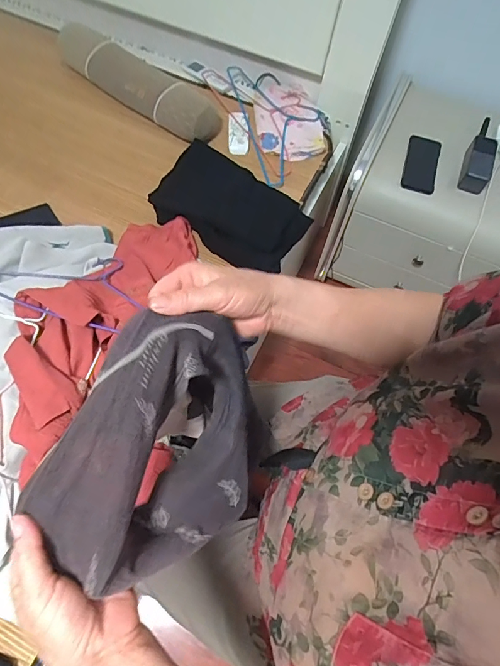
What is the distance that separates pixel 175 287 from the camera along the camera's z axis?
347 mm

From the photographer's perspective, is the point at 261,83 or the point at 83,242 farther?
the point at 261,83

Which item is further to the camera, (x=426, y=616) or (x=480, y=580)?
(x=426, y=616)

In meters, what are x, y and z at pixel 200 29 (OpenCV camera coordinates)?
(-0.166, -1.029, 1.362)

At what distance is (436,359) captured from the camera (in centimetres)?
31.2

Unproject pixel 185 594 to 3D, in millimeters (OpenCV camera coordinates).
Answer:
(-86, 350, 536)

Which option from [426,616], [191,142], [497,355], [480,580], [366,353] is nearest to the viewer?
[480,580]

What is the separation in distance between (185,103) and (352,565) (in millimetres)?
1006

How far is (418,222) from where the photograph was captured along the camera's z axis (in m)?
0.97

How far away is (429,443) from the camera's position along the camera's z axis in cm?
28.4

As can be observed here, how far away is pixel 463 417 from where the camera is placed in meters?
0.27

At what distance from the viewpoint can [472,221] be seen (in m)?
0.93

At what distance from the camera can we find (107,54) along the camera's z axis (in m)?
1.03

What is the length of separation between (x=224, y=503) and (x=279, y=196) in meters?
0.76

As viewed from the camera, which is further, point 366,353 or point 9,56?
point 9,56

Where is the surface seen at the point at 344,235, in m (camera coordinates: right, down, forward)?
(0.260, -0.270, 1.107)

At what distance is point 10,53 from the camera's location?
1.15m

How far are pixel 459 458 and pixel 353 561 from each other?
0.10m

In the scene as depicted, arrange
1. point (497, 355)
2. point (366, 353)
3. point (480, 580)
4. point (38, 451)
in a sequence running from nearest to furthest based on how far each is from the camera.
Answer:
point (480, 580) → point (497, 355) → point (366, 353) → point (38, 451)

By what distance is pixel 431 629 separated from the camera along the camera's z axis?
0.22 m

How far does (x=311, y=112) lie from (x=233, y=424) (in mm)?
995

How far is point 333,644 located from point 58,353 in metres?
0.55

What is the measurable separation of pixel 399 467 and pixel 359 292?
181mm
